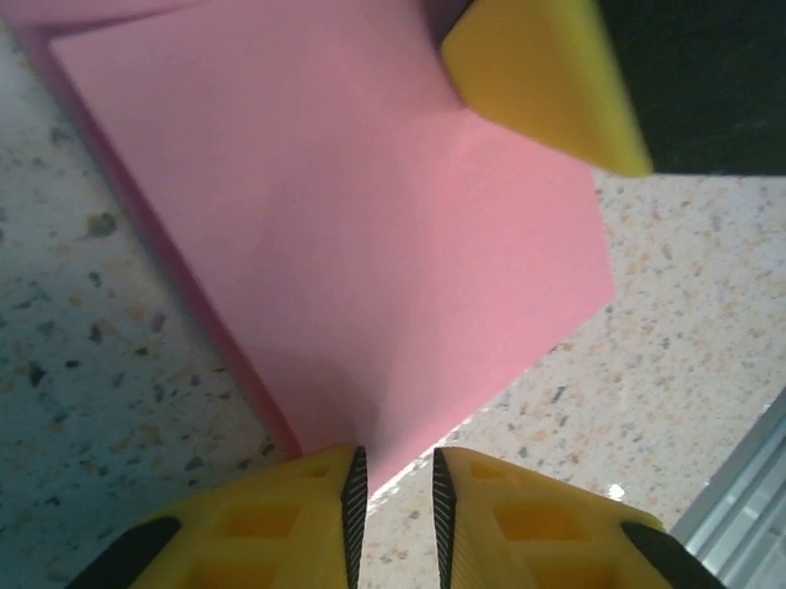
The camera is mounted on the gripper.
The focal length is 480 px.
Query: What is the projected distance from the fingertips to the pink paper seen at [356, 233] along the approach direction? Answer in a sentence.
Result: The pink paper seen at [356, 233] lies ahead of the gripper tips, along the gripper axis, by 0.016 m.
